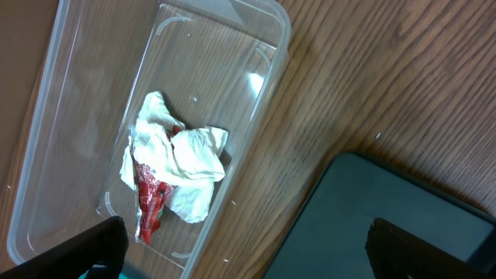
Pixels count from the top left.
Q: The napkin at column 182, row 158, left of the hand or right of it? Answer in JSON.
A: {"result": "left"}
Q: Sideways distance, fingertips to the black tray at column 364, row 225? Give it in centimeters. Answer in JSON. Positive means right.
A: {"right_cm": 12.0}
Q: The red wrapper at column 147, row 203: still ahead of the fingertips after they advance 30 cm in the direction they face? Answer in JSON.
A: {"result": false}
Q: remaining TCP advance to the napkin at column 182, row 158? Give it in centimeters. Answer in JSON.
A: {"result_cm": 15.8}
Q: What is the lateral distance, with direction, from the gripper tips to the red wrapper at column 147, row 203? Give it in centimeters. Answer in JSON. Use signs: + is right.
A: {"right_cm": -11.1}
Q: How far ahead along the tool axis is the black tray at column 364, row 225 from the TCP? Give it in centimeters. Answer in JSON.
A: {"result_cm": 12.3}
